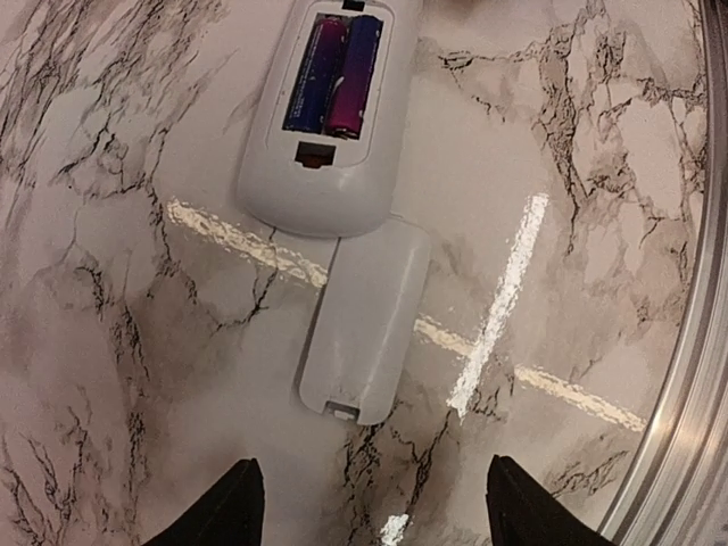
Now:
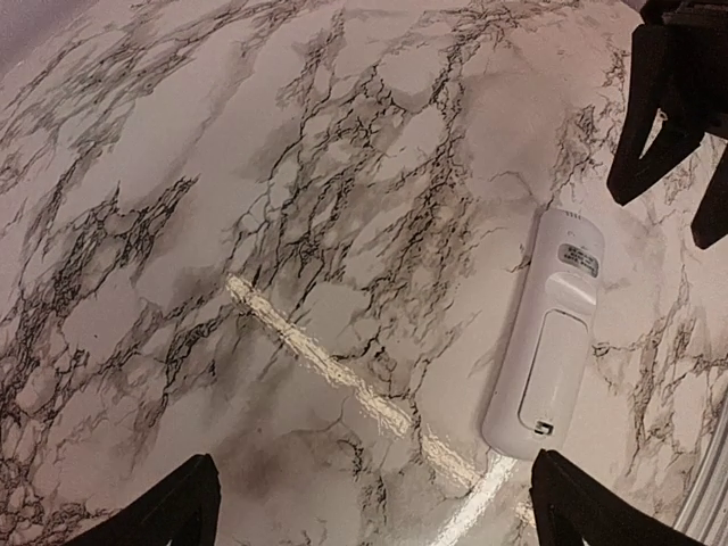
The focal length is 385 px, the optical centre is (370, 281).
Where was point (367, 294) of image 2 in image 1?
[99, 85]
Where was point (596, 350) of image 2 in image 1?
[448, 62]
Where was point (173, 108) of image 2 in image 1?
out of view
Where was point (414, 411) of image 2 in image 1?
[153, 200]
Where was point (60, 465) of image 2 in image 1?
out of view
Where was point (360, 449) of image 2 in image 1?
[98, 274]
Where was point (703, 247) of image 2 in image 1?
moved
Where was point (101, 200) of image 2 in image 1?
out of view
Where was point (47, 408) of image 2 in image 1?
out of view
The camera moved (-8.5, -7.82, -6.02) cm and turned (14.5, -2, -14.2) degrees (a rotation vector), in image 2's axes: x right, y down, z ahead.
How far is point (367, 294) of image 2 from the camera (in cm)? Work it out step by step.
In image 1: (99, 85)
Lens distortion: too large to triangulate
Depth by eye ≈ 19.8 cm
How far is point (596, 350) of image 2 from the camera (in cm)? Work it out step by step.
In image 1: (448, 62)
Lens distortion: too large to triangulate
Depth by eye ≈ 19.7 cm
